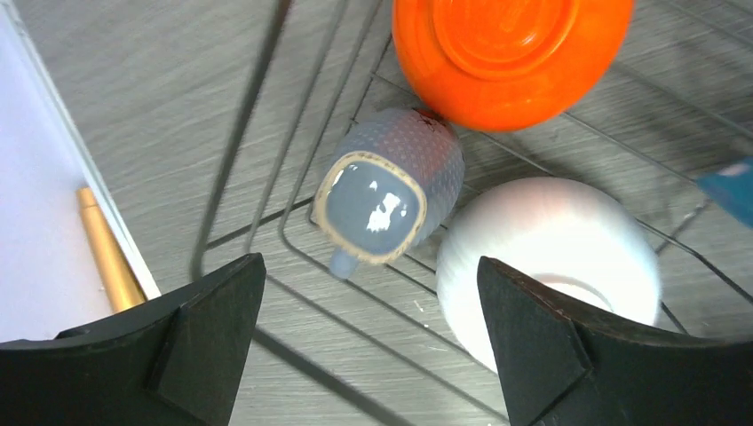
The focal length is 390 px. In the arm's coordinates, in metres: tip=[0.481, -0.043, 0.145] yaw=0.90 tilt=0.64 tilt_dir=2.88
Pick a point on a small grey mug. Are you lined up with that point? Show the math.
Small grey mug: pixel (388, 193)
Spot straight below the gripper: (372, 255)
Offset right in the picture: about 0.007 m
Offset up in the picture: about 0.026 m
Picture right, in the arm's axes = (cos(yaw), sin(yaw)) = (cos(0.90), sin(0.90)) = (0.622, 0.783)
Picture up, in the arm's axes = (-sin(yaw), cos(yaw)) = (-0.783, 0.622)
Move = offset right * picture right + offset up * picture up = 0.007 * (0.622, 0.783) + 0.026 * (-0.783, 0.622) = (-0.016, 0.022) m
Goal = tip + move = (0.481, -0.043) + (-0.016, 0.022) = (0.465, -0.021) m
Distance to move = sqrt((-0.016)^2 + 0.022^2) = 0.027 m
Lined up (within 0.02 m)? 0.027 >= 0.02, so no
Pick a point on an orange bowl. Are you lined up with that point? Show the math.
Orange bowl: pixel (503, 59)
Spot straight below the gripper: (372, 255)
Offset right in the picture: about 0.045 m
Offset up in the picture: about 0.075 m
Picture right, in the arm's axes = (cos(yaw), sin(yaw)) = (cos(0.90), sin(0.90)) = (0.622, 0.783)
Picture up, in the arm's axes = (-sin(yaw), cos(yaw)) = (-0.783, 0.622)
Move = offset right * picture right + offset up * picture up = 0.045 * (0.622, 0.783) + 0.075 * (-0.783, 0.622) = (-0.031, 0.082) m
Goal = tip + move = (0.481, -0.043) + (-0.031, 0.082) = (0.450, 0.039) m
Distance to move = sqrt((-0.031)^2 + 0.082^2) = 0.088 m
Lined up (within 0.02 m)? 0.088 >= 0.02, so no
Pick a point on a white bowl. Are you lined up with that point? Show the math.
White bowl: pixel (544, 224)
Spot straight below the gripper: (372, 255)
Offset right in the picture: about 0.070 m
Offset up in the picture: about 0.006 m
Picture right, in the arm's axes = (cos(yaw), sin(yaw)) = (cos(0.90), sin(0.90)) = (0.622, 0.783)
Picture up, in the arm's axes = (-sin(yaw), cos(yaw)) = (-0.783, 0.622)
Move = offset right * picture right + offset up * picture up = 0.070 * (0.622, 0.783) + 0.006 * (-0.783, 0.622) = (0.039, 0.059) m
Goal = tip + move = (0.481, -0.043) + (0.039, 0.059) = (0.520, 0.016) m
Distance to move = sqrt(0.039^2 + 0.059^2) = 0.071 m
Lined up (within 0.02 m)? 0.071 >= 0.02, so no
